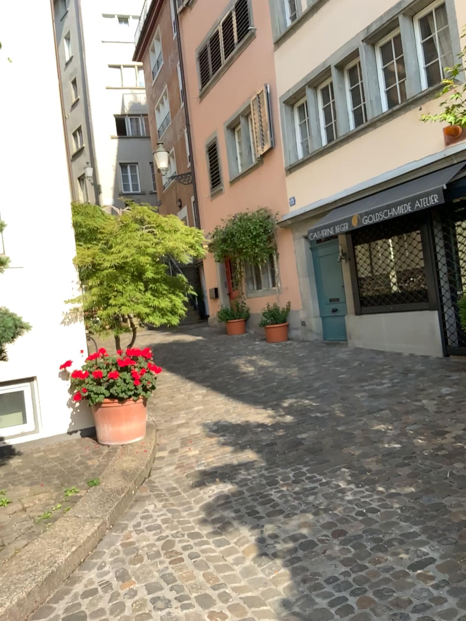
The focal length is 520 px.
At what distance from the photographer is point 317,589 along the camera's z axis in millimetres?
2387

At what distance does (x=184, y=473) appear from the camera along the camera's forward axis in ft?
13.2

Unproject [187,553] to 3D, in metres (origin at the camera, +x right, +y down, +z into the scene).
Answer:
(-0.25, 1.32, 2.82)

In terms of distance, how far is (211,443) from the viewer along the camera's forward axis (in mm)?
4652

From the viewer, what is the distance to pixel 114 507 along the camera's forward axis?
11.3ft

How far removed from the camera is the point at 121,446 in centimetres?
478

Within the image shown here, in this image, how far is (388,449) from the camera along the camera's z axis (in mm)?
4031

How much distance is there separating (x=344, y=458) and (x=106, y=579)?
200 cm

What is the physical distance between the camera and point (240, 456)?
168 inches

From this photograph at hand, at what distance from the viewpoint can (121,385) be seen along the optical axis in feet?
15.4

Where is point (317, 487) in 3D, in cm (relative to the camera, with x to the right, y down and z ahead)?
(56, 120, 349)

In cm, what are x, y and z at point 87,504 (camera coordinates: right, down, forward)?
(-96, 128, 342)

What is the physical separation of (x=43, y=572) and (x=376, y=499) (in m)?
1.93

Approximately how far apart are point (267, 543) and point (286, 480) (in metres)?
0.85

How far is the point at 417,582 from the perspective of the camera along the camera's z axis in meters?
2.34
